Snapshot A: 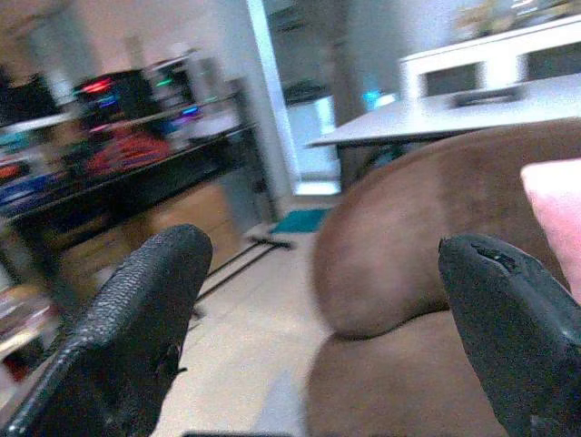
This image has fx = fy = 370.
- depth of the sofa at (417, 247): 31.3 in.
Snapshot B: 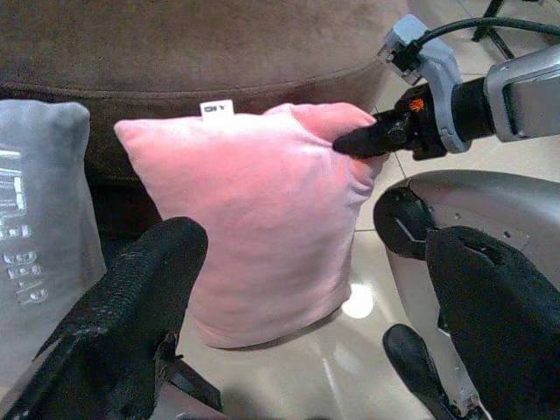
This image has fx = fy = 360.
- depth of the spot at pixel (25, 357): 14.8 in.
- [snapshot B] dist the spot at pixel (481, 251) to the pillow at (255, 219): 11.5 in.
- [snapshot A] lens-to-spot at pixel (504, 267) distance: 2.9 in.
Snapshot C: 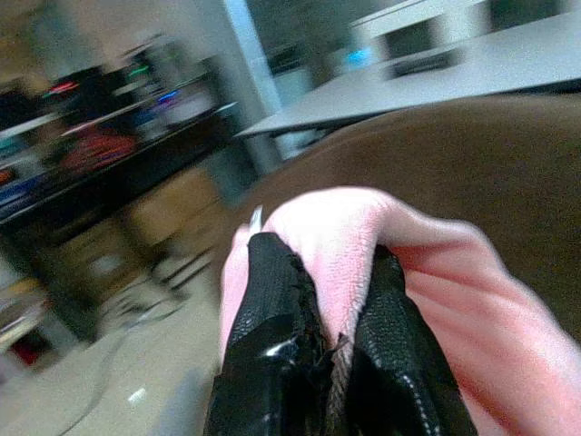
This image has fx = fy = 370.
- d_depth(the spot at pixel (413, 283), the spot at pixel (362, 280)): 2.0 in.
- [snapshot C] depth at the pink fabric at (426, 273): 4.6 in.
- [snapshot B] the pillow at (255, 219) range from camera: 14.3 in.
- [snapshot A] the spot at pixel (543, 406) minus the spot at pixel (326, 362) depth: -27.7 in.
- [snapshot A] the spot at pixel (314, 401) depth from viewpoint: 27.3 in.
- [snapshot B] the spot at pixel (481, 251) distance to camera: 3.2 in.
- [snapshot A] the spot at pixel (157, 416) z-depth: 2.9 in.
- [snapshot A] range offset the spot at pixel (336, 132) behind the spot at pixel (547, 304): 46.3 in.
